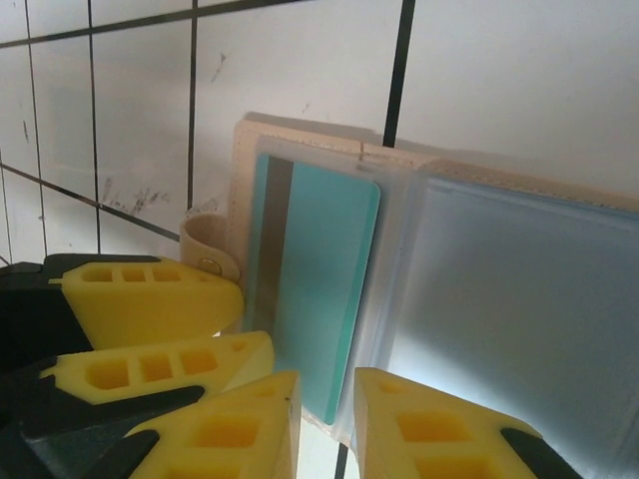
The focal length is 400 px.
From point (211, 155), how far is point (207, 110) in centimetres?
1.9

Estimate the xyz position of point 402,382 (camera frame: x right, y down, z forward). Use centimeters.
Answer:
(1.7, 2.8, 8.1)

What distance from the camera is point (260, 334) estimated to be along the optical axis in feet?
0.43

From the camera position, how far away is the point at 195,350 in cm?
11.7

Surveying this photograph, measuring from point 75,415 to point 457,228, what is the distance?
0.10 meters

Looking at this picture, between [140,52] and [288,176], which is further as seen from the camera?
[140,52]

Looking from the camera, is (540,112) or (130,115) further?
(130,115)

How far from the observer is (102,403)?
9.2 cm

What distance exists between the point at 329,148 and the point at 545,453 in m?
0.10

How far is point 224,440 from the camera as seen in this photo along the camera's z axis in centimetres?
7.2

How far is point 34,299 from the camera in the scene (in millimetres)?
124

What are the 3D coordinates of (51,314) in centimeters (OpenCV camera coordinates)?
(-8.8, 2.3, 12.8)

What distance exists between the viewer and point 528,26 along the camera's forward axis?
9.0cm

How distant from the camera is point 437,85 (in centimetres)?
10.5

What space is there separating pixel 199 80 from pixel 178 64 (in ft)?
0.06

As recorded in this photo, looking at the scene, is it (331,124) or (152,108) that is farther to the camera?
(152,108)

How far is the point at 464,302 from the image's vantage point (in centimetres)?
10.0

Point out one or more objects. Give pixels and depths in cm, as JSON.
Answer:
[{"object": "teal credit card", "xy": [319, 269], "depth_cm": 13.1}]
